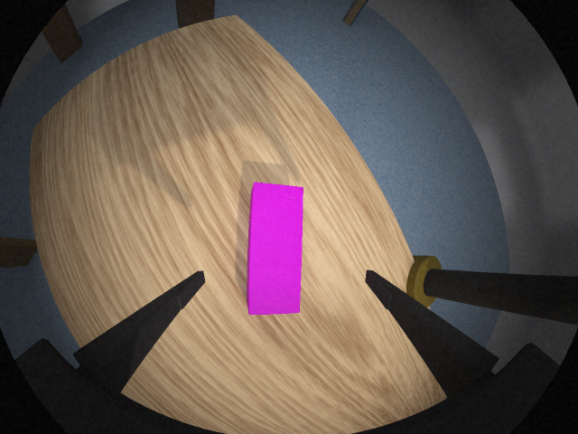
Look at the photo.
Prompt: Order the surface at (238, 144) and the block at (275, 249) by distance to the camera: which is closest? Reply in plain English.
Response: The block at (275, 249), it seems.

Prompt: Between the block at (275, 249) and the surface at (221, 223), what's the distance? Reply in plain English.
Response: Around 68 mm, point to point.

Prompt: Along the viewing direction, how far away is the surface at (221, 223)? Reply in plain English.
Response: Approximately 197 mm.

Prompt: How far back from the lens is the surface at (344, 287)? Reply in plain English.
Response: The surface at (344, 287) sits about 224 mm away.

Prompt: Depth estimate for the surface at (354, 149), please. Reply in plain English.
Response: Maybe 256 mm.

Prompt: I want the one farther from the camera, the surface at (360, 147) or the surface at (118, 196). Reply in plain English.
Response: The surface at (360, 147) is further.

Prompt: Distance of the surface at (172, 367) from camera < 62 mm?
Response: no

